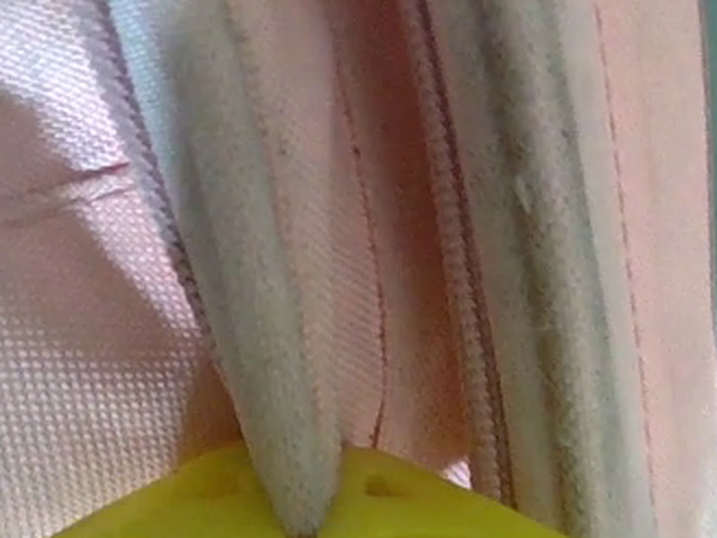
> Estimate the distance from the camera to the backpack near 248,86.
around 7.0 cm
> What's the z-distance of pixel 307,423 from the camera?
around 7.9 cm
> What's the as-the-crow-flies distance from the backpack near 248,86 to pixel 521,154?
around 2.8 cm
